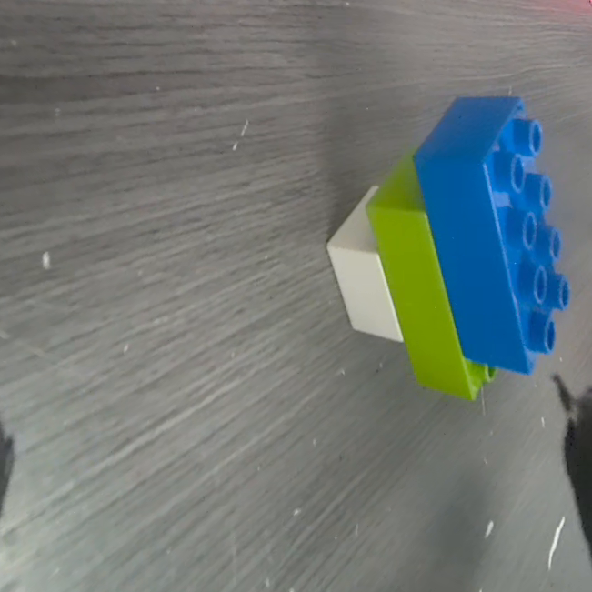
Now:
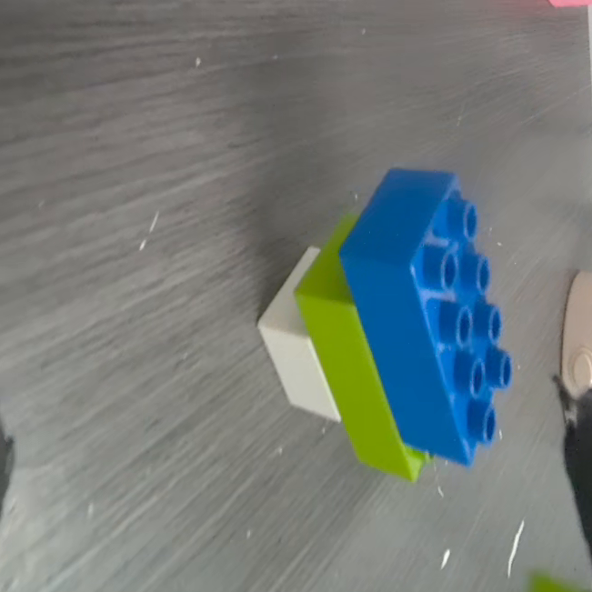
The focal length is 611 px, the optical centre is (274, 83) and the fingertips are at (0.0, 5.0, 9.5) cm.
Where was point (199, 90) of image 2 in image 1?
[284, 19]
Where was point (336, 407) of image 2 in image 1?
[400, 326]
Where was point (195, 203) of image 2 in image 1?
[277, 120]
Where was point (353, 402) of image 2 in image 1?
[417, 317]
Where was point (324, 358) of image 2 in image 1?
[391, 273]
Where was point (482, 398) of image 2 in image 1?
[543, 309]
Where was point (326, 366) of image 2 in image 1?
[392, 282]
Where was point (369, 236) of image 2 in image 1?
[443, 140]
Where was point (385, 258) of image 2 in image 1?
[459, 157]
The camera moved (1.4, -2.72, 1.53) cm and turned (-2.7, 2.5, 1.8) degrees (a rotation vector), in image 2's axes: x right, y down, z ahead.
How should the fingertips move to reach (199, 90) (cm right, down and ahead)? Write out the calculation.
Match in image 1: (284, 19)
Lens distortion: small
Without the rotation = (284, 19) rotated by (2.7, -2.5, -1.8) degrees = (255, -10)
Disparity in y = -10 − 90 = -100 px
Pixels from centre = -10 − 83 = -93 px
Depth = (focal length × move down − pixels from centre × move ahead) / disparity = (611 × (-2.72) − (-93) × 1.53) / (-100) = (-1661.92 − (-142.29)) / (-100) = -1519.63 / (-100) = 15.2 cm
Right of the camera = (x − centre x) × depth / focal length = (199 − 274) × 15.2 / 611 = -1.9 cm
Down from the camera = (y − centre y) × depth / focal length = (90 − 83) × 15.2 / 611 = 0.2 cm
From the fingertips = (right, down, depth) − fingertips = (-1.9, 0.2, 15.2) − (0.0, 5.0, 9.5) = (-1.9, -4.8, 5.7) cm
Would closing now pinch that exact spot? no
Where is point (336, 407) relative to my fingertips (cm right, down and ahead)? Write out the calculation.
Match in image 1: (400, 326)
Lens distortion: small
Without the rotation = (400, 326) rotated by (2.7, -2.5, -1.8) degrees = (377, 288)
Disparity in y = 288 − 407 = -119 px
Pixels from centre = 288 − 83 = 205 px
Depth = (focal length × move down − pixels from centre × move ahead) / disparity = (611 × (-2.72) − 205 × 1.53) / (-119) = (-1661.92 − 313.65) / (-119) = -1975.57 / (-119) = 16.6 cm
Right of the camera ≈ 1.7 cm
Down from the camera ≈ 8.3 cm
From the fingertips = (right, down, depth) − fingertips = (1.7, 8.3, 16.6) − (0.0, 5.0, 9.5) = (1.7, 3.3, 7.1) cm
Would closing now pinch that exact spot? no
